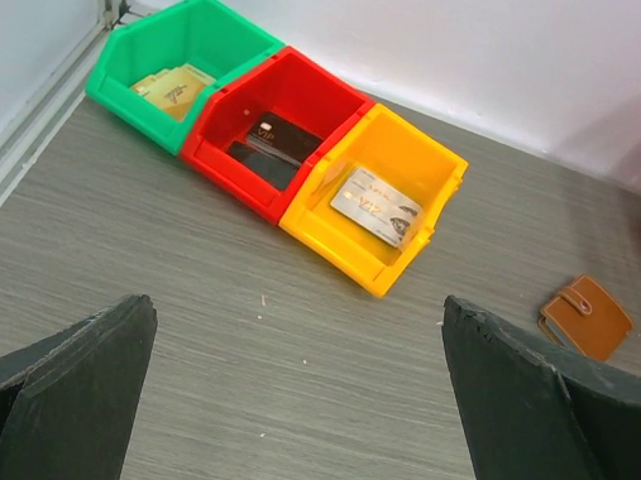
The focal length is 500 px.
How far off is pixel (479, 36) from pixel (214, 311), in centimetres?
Roughly 49.2 centimetres in a straight line.

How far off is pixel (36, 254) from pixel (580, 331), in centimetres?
Roughly 53.0 centimetres in a straight line.

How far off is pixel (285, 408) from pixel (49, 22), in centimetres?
Roughly 47.8 centimetres in a straight line.

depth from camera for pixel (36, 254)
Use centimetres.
The camera is 40.4 centimetres from pixel (36, 254).

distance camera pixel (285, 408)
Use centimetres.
Close to 39.4 centimetres.

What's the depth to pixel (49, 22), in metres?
0.532 metres or so.

